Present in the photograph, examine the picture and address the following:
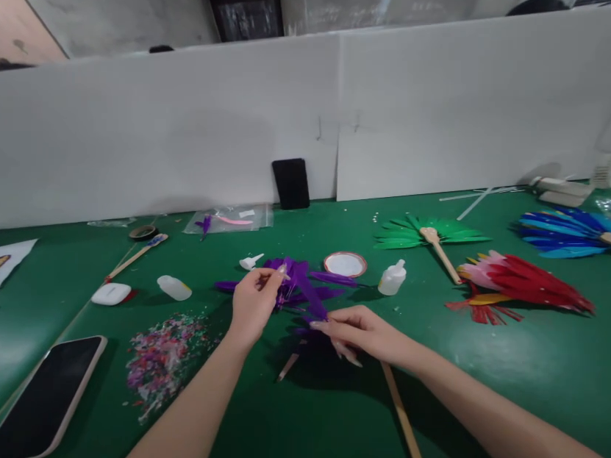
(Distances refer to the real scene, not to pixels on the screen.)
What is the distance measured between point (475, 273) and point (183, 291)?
473 millimetres

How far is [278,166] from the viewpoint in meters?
0.52

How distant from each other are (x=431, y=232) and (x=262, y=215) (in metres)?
0.38

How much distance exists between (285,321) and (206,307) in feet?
0.45

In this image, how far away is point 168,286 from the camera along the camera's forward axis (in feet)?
1.19

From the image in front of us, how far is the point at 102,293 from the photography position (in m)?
0.39

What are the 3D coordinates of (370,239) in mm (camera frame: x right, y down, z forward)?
(133, 28, 485)

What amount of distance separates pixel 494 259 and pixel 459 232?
0.10 meters

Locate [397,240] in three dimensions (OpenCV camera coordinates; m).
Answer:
(0.183, 0.030, 0.474)

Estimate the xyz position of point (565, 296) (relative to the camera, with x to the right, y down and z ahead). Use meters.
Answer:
(0.359, 0.125, 0.335)

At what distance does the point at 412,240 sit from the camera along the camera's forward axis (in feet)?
1.55

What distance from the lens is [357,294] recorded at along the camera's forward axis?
0.38 meters

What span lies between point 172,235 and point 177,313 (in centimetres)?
27.1

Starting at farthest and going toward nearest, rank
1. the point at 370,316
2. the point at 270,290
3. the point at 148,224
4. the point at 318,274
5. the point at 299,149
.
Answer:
1. the point at 148,224
2. the point at 299,149
3. the point at 318,274
4. the point at 270,290
5. the point at 370,316

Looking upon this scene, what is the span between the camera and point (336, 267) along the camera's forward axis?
421 millimetres

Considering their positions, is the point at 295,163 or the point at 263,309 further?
the point at 295,163

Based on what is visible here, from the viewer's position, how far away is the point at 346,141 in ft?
1.64

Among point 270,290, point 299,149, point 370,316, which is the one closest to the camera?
point 370,316

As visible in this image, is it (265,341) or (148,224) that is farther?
(148,224)

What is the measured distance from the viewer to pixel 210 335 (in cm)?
33.2

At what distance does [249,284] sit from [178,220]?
0.42m

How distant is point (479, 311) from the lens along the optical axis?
343 millimetres

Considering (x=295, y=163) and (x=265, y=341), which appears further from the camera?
(x=295, y=163)
